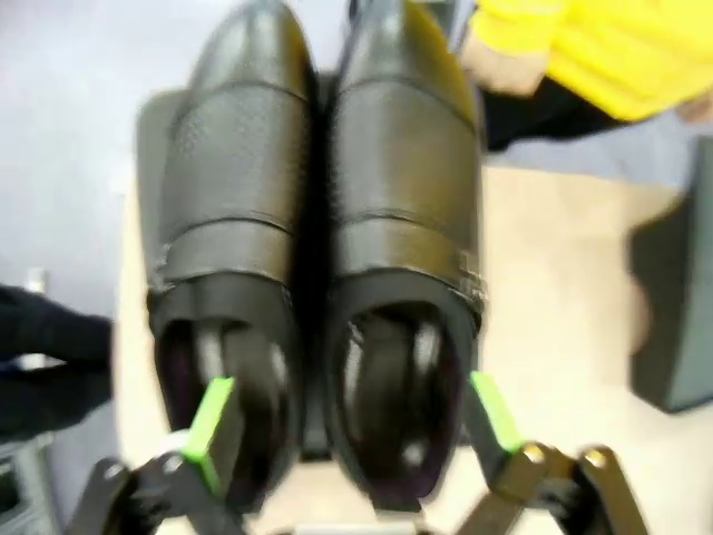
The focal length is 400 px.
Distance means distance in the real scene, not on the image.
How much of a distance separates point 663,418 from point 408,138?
1.390ft

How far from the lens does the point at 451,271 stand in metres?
0.15

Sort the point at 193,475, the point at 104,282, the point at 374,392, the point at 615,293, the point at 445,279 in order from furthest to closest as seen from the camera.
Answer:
1. the point at 104,282
2. the point at 615,293
3. the point at 374,392
4. the point at 445,279
5. the point at 193,475

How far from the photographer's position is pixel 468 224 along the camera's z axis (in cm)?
17.0

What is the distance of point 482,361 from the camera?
0.33 meters

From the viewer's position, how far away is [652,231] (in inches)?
11.96

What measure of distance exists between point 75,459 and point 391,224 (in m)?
1.56

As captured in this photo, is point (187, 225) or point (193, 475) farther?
point (187, 225)

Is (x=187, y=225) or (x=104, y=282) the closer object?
(x=187, y=225)

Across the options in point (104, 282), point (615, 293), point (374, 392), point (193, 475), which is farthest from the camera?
point (104, 282)

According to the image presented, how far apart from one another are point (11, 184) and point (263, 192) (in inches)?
62.98

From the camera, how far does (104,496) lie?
2.99 inches

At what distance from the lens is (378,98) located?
167 mm

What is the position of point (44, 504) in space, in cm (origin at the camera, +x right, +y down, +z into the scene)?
(-111.1, 82.2, 95.1)

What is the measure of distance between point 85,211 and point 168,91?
3.876ft

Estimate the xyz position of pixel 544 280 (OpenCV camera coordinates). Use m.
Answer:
(0.172, 0.006, 0.343)

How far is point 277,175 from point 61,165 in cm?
141.7

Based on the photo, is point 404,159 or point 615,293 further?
point 615,293

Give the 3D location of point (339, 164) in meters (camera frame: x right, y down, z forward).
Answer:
(-0.007, -0.047, 0.170)

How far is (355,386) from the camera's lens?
16.9 centimetres

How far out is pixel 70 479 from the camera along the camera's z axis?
109.0 cm

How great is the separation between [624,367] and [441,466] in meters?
0.29

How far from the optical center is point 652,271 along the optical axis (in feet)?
1.01
